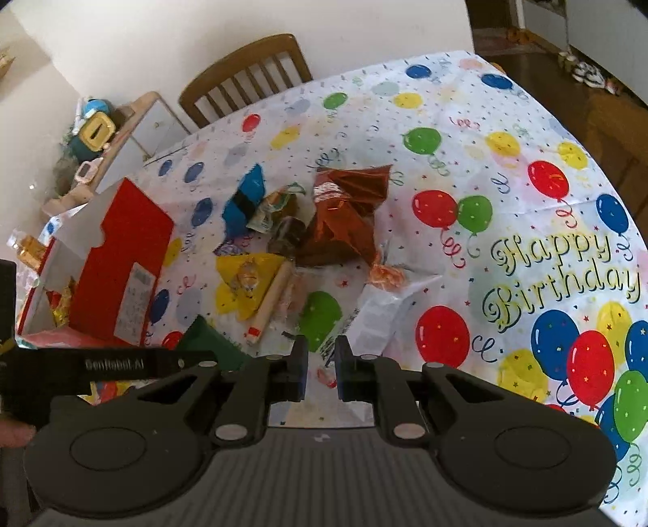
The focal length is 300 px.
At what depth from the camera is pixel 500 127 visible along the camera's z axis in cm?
26.9

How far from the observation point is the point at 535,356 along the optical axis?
163 millimetres

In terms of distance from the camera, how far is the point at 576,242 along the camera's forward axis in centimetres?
18.2

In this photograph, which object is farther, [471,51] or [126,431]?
[471,51]

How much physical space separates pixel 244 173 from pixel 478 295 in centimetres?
32.8

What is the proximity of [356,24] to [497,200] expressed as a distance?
1.008m

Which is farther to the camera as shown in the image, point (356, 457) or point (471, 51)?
point (471, 51)

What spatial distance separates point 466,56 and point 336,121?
267mm

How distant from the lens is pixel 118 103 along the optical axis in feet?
3.218

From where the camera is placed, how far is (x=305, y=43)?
884mm

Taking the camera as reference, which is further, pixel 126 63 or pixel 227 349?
pixel 126 63

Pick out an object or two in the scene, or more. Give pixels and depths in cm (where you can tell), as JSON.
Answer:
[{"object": "white packet", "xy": [380, 312]}, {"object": "red box", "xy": [121, 259], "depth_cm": 30.2}, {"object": "brown bag", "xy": [344, 214], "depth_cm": 22.9}]

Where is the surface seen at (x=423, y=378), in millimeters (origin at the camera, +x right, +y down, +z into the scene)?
(30, 32, 82)

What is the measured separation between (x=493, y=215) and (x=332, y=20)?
1.027 metres

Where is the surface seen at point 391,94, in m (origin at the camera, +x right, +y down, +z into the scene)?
(0.099, -0.249, 0.368)

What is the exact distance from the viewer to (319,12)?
2.540 feet

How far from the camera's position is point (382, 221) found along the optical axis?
0.266 metres

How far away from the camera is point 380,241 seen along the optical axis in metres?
0.256
